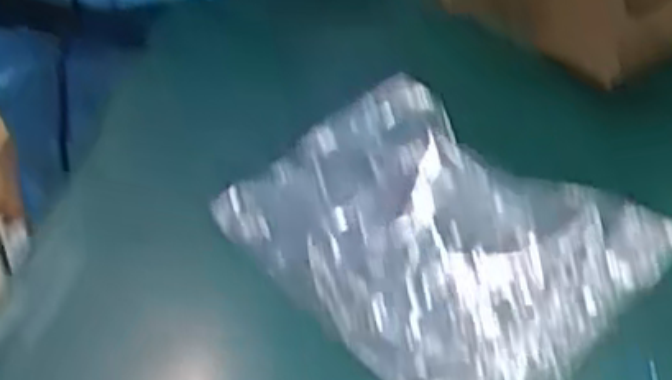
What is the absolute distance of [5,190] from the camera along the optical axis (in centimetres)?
105.2

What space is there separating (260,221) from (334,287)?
60mm

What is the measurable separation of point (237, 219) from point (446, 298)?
0.126 m

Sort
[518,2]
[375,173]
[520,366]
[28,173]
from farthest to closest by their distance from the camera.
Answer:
1. [28,173]
2. [518,2]
3. [375,173]
4. [520,366]

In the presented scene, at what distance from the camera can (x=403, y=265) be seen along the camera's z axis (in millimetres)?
469

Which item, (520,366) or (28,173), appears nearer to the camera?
(520,366)

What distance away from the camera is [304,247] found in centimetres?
50.8

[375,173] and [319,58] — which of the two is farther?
[319,58]

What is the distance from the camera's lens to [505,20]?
65.4 cm

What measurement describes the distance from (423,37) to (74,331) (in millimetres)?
420

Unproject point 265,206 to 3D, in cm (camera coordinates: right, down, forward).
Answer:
(-3.4, 0.8, 54.2)

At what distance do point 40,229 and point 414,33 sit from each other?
37.8cm

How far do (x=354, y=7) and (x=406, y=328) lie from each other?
1.288 feet

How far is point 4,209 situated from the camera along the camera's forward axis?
41.85 inches

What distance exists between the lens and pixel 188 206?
3.060ft

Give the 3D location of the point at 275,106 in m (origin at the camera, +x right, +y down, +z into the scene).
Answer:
(-0.046, -0.064, 0.850)

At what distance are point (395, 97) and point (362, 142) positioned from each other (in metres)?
0.035

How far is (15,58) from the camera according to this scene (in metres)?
0.893

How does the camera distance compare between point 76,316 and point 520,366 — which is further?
point 76,316

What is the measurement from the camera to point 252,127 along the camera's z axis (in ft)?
2.857

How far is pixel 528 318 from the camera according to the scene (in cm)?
44.5

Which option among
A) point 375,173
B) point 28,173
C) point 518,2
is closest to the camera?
point 375,173

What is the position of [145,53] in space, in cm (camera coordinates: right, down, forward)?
(-14.7, -10.6, 87.1)
